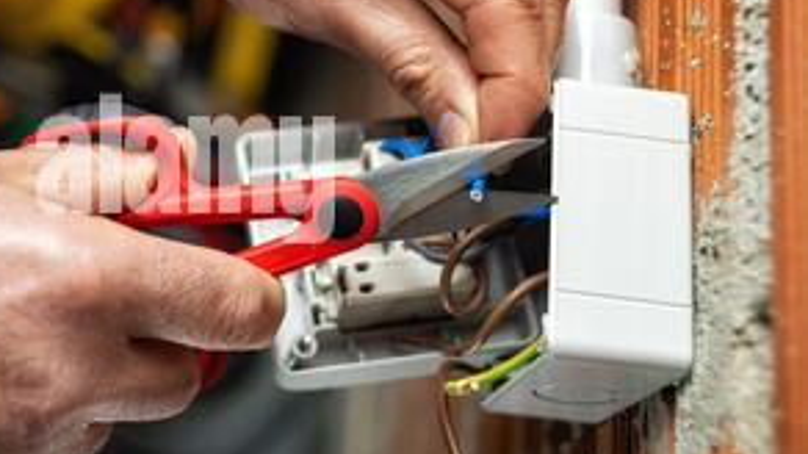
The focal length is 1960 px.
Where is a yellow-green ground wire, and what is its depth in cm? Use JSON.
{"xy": [493, 372], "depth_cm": 52.0}
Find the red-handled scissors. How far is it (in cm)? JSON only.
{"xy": [311, 200], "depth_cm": 50.3}
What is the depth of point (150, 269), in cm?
48.9
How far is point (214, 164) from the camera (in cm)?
56.4
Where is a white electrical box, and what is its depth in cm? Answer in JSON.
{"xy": [612, 256], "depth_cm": 48.8}
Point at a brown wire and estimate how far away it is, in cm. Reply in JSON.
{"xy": [477, 269], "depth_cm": 54.1}
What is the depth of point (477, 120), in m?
0.52
